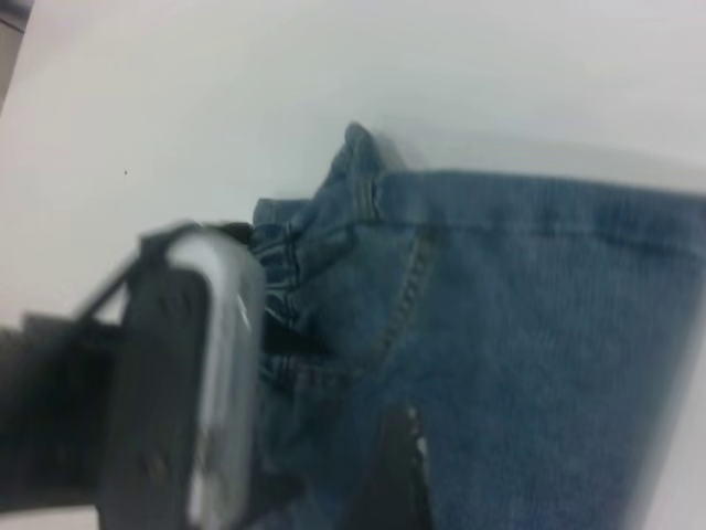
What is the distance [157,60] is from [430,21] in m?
0.302

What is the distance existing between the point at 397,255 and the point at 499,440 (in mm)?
99

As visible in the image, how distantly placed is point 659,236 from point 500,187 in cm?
6.9

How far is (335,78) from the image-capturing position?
1.383 feet

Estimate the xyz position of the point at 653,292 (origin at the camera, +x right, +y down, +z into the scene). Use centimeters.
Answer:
(11.7, 0.8, 25.8)

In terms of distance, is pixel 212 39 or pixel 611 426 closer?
pixel 611 426

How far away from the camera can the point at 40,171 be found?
2.390 ft

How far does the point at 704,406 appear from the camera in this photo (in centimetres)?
25.5

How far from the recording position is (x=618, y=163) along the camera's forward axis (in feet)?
0.950

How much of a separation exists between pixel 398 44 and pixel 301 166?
0.096 meters

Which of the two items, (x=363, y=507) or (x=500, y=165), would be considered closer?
(x=363, y=507)

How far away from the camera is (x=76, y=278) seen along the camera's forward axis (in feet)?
2.048

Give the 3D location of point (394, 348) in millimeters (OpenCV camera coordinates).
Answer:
(23, 37, 319)

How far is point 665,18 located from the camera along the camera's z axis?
28.2 centimetres

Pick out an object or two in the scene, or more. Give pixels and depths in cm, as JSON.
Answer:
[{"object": "waistband", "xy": [280, 265], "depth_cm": 37.9}, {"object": "pants", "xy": [528, 332], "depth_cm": 27.8}]

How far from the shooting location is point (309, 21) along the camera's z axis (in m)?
0.448

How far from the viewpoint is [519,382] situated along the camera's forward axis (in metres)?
0.278

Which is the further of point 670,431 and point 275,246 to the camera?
point 275,246
